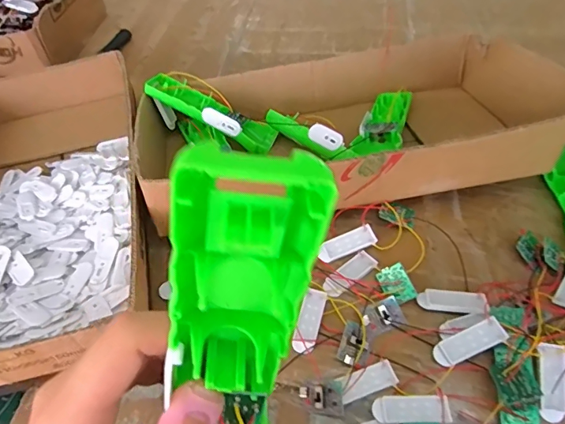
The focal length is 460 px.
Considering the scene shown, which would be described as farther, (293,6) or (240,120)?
(293,6)

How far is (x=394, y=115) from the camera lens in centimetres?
53.3

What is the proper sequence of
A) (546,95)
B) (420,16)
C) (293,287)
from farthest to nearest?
(420,16) > (546,95) > (293,287)

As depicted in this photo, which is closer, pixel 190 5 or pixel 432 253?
pixel 432 253

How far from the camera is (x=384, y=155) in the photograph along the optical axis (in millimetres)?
424

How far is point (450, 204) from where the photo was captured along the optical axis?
1.616 feet

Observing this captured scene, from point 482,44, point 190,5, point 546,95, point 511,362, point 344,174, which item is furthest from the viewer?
point 190,5

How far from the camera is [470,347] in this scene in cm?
38.3

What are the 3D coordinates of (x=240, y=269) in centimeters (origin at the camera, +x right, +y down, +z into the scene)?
(-1.3, 1.8, 14.1)

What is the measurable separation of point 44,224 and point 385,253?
362 millimetres

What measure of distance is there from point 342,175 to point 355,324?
0.135 meters

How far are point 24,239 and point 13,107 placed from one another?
278 mm

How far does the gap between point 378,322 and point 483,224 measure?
16.4 centimetres

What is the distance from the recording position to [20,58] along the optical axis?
72.6cm

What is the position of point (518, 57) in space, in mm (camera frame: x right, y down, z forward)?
(270, -178, 551)

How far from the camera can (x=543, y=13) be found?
80.6cm

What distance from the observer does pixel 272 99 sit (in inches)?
23.46

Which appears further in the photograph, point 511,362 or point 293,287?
point 511,362

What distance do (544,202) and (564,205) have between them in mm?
22

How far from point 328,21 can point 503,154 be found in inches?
18.51

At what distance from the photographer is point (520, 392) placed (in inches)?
13.76

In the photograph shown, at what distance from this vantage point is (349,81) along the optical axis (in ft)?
1.973

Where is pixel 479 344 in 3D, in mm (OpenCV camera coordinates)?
(159, 108, 382)
